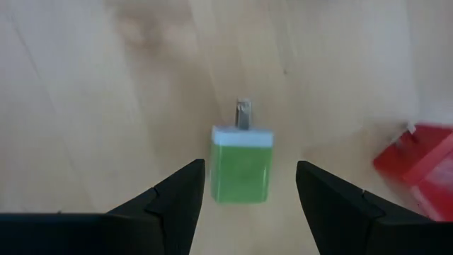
Operator: how should u move the fingers to reach the red block near (x=417, y=170) (side, height, depth)
Report lengths in centimetres.
Robot: right: 11 cm; down: 2 cm; forward: 3 cm
